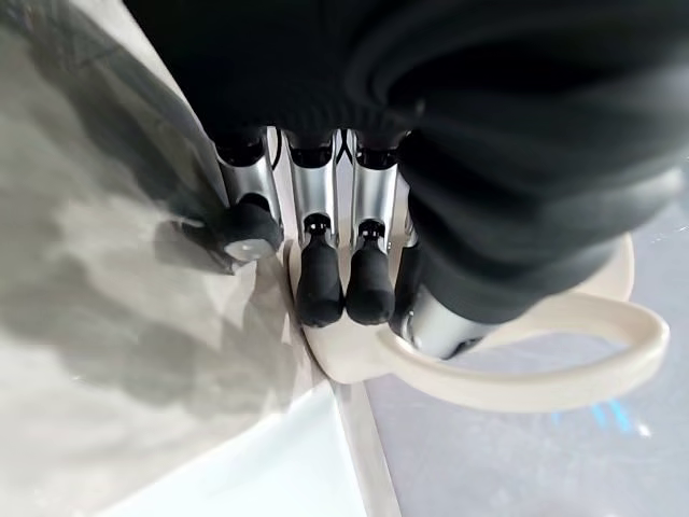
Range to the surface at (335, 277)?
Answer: The camera is 124 millimetres from the surface at (335, 277).
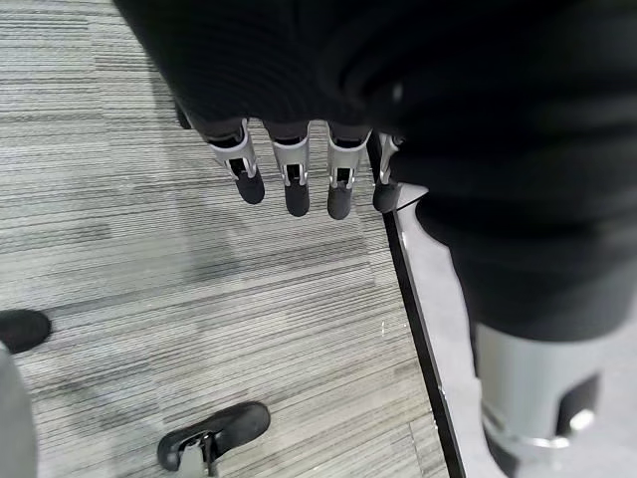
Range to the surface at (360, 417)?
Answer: The camera is 664 millimetres from the surface at (360, 417).
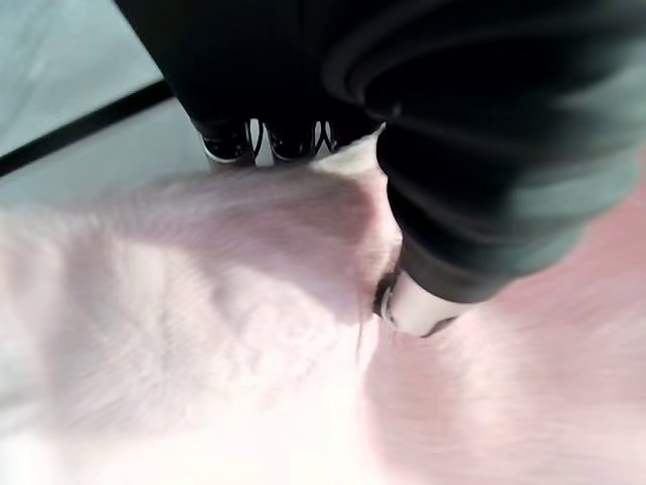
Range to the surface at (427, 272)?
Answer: The camera is 81 millimetres from the surface at (427, 272).
